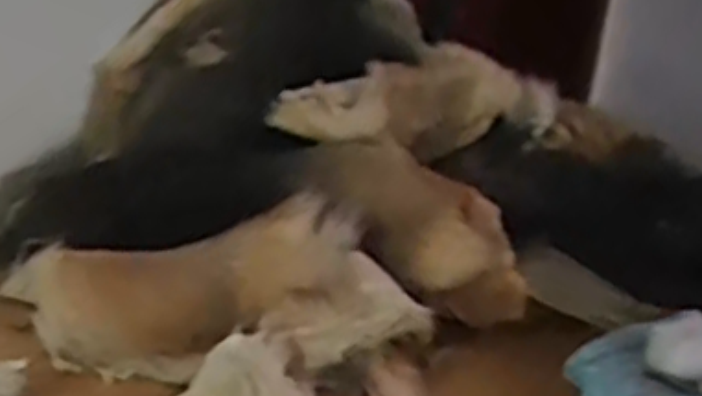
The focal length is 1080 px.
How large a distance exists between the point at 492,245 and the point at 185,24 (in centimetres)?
37.0

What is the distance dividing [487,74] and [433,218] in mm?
166

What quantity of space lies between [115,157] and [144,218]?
0.122 m

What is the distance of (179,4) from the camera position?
1.057 meters

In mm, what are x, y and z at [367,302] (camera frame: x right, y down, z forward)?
(13, 85, 864)

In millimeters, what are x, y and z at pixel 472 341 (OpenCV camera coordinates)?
(99, 117, 871)

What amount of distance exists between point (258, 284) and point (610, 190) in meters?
0.383

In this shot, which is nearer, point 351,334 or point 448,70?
point 351,334

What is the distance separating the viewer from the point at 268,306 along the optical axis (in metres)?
0.835

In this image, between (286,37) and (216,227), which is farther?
(286,37)

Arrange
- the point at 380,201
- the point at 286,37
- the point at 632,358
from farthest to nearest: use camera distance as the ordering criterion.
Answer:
the point at 286,37 → the point at 380,201 → the point at 632,358

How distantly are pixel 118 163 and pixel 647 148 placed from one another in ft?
1.592

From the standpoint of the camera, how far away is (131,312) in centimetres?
83.8

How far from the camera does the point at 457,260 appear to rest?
0.900 metres

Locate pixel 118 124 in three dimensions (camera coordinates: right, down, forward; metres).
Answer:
(-0.216, -0.068, 1.013)

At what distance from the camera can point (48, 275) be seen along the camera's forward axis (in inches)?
33.90

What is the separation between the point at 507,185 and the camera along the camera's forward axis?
38.52 inches

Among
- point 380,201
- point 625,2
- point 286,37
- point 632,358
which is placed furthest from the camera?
point 625,2

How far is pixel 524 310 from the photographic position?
0.874 meters

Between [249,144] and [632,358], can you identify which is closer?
[632,358]

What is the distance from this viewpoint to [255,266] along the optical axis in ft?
2.737

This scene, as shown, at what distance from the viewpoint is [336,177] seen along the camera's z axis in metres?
0.913

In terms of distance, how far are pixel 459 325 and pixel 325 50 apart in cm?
28.5
